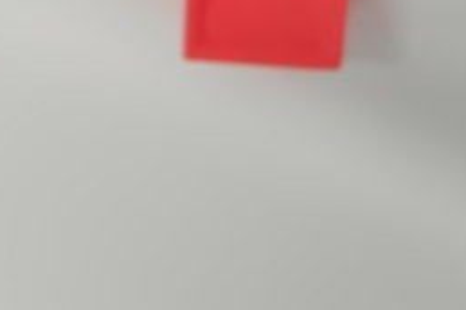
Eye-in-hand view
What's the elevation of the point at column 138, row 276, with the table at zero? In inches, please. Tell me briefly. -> Its height is 0.0 in.
